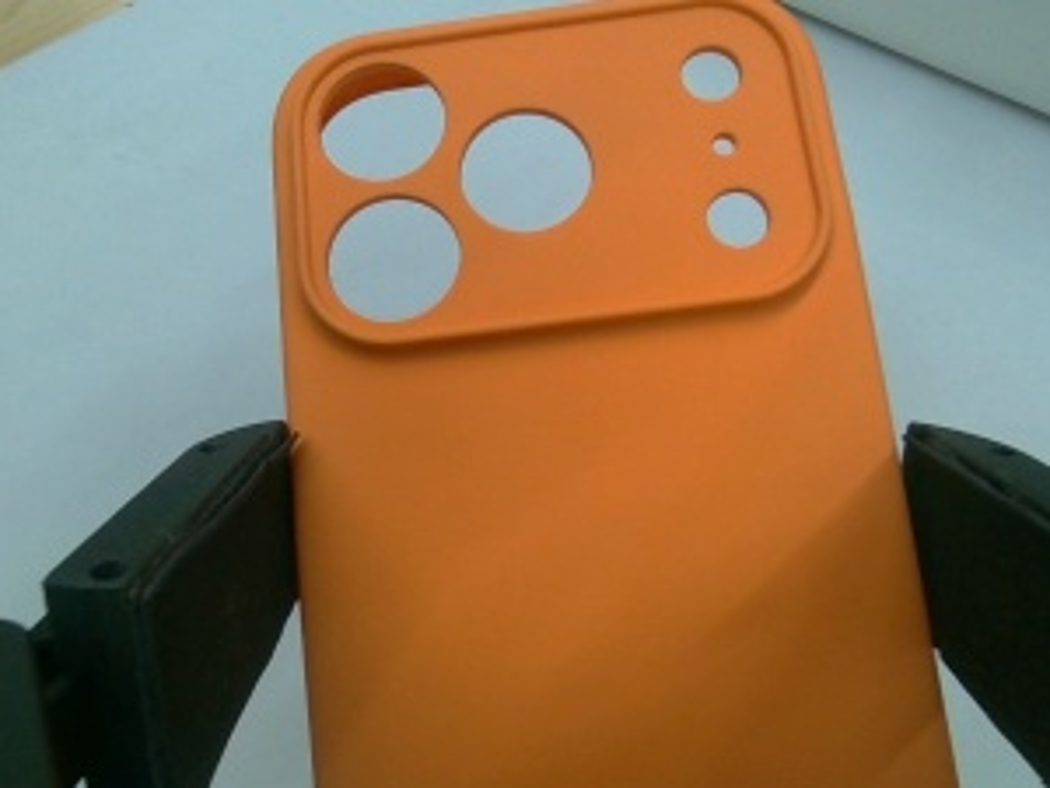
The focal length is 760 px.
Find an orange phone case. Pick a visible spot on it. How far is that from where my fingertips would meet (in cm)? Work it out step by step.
Where the fingertips would meet: at (576, 470), depth: about 11.4 cm
Orange phone case: at (621, 656), depth: about 8.2 cm
Forward = object depth - fingertip depth = 8.2 - 11.4 = -3.2 cm
Right of the fingertips: about 0.2 cm
Down from the fingertips: about 1.8 cm
Distance = sqrt(forward^2 + right^2 + down^2) = sqrt((-3.2)^2 + 0.2^2 + 1.8^2) = 3.7 cm
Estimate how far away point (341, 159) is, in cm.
27.8
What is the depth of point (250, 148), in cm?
28.2
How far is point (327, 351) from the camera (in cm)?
8.8
